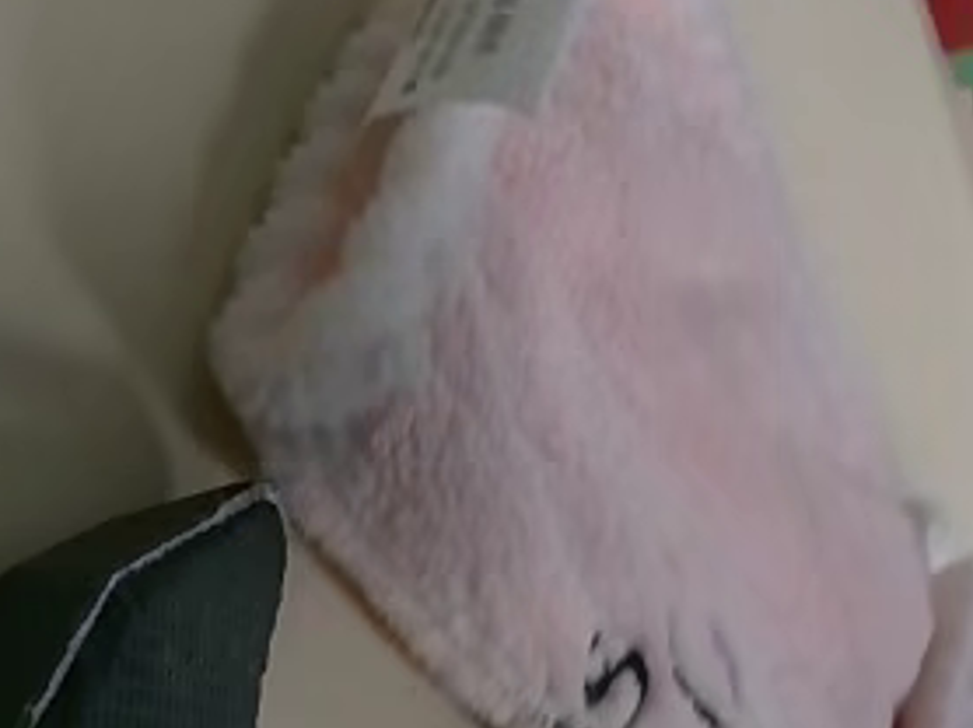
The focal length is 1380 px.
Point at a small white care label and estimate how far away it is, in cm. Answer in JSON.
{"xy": [495, 22], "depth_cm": 11.8}
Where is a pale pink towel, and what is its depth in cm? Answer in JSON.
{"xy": [589, 512], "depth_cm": 13.2}
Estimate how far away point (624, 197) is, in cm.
14.9
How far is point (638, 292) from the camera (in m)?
0.150
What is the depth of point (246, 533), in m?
0.089
